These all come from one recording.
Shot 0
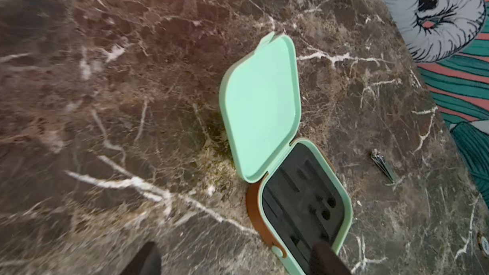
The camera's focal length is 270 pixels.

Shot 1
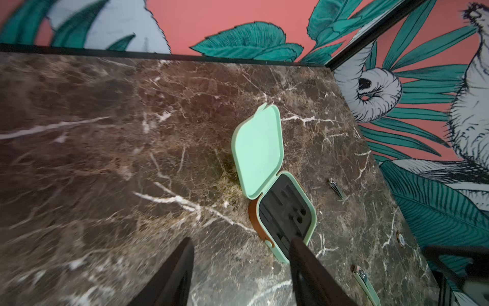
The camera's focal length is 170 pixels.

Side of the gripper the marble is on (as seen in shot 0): left
